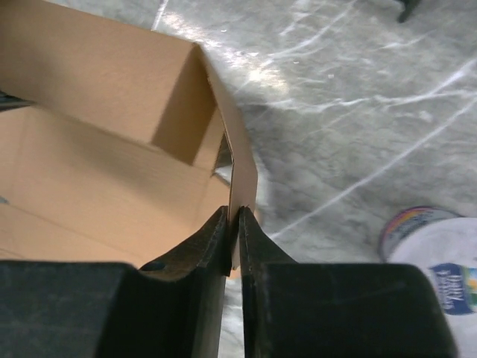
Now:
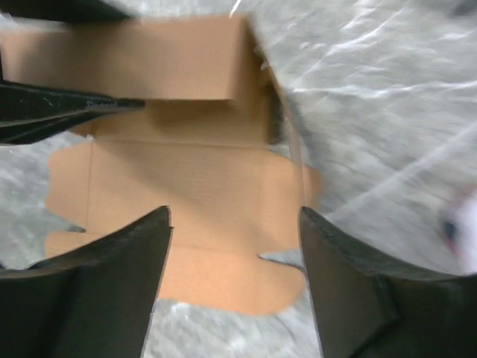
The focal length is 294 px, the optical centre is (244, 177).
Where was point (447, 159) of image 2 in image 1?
[388, 179]
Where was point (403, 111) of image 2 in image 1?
[344, 128]
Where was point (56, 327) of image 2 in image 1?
on the gripper
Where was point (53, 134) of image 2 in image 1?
moved
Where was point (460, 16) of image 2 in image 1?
[401, 24]
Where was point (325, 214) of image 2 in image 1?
[268, 235]
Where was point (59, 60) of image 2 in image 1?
out of view
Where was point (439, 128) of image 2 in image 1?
[380, 146]
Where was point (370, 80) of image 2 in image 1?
[310, 94]
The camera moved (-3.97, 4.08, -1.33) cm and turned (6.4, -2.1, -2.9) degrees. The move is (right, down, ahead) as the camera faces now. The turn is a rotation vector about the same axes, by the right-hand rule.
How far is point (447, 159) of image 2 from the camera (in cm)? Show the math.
In image 1: (388, 179)
Lens distortion: small
Without the rotation = (388, 179) rotated by (-6.4, 2.1, 2.9) degrees = (402, 220)
Disparity in y = 220 - 159 = 61 px
Pixels from centre = 220 - 177 = 43 px
Depth = (focal length * move down - pixels from centre * move ahead) / disparity = (294 * 4.08 - 43 * (-1.33)) / 61 = (1199.52 - (-57.19)) / 61 = 1256.71 / 61 = 20.6 cm
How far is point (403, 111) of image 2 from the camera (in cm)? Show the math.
In image 1: (344, 128)
Lens distortion: small
Without the rotation = (344, 128) rotated by (-6.4, 2.1, 2.9) degrees = (357, 166)
Disparity in y = 166 - 111 = 55 px
Pixels from centre = 166 - 177 = -11 px
Depth = (focal length * move down - pixels from centre * move ahead) / disparity = (294 * 4.08 - (-11) * (-1.33)) / 55 = (1199.52 - 14.63) / 55 = 1184.89 / 55 = 21.5 cm
